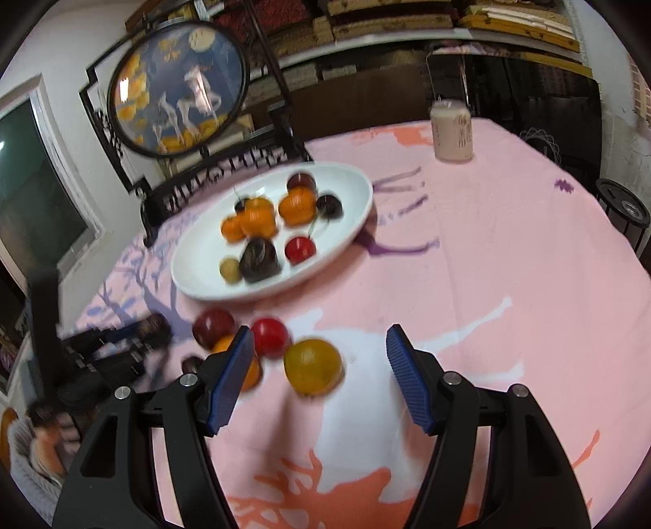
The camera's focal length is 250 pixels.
[request] Depth of the yellowish fruit @ (312, 366) from the viewer?
[reply] 13.8cm
[request] Estimate the distance between the camera and the spot at pixel (274, 200).
[reply] 36.0cm
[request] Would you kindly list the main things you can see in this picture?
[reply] I can see a white plate, assorted round fruits, a pink patterned tablecloth, a pale can, a round framed picture of pale animal figures on blue, a dark stool and a black gripper.
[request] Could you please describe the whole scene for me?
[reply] A table covered with a pink patterned cloth holds a white plate of small fruits, with more fruits lying on the cloth in front of it. A black gripper with blue tips reaches in from the bottom, and another dark device is at the left near someone's hand. Behind the table are an ornate black metal frame with a round picture, a pale can at the table's far side and shelves stacked with assorted items.
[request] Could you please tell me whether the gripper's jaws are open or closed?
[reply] The gripper's two jaws are open, with a clear gap between their blue tips.
